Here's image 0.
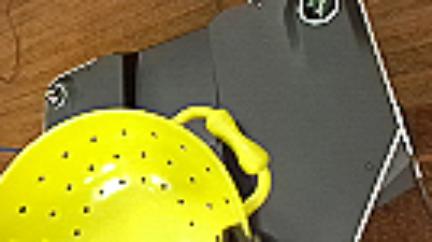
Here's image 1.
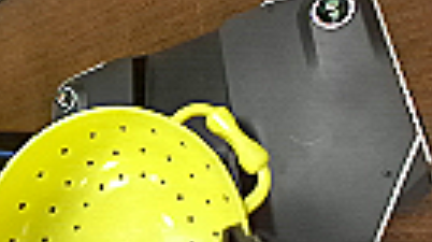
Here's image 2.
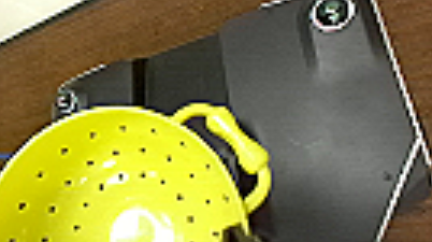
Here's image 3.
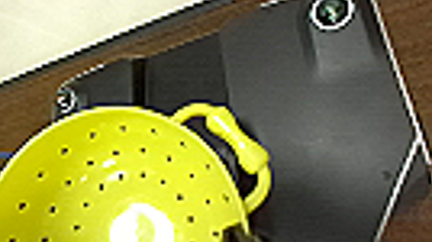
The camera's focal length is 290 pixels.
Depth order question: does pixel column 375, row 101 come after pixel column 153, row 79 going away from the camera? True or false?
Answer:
false
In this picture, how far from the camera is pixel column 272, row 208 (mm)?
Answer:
406 mm
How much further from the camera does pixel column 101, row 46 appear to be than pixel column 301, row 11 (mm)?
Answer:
391 mm
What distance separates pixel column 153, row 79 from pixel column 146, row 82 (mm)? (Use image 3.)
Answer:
17 mm
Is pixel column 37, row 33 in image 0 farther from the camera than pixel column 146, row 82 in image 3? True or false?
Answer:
true
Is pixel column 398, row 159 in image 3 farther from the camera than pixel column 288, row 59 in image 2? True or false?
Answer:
false
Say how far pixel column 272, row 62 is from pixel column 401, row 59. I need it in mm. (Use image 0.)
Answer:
325 mm
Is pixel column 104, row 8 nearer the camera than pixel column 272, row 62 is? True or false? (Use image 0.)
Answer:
false
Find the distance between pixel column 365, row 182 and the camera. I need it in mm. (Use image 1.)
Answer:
368 mm
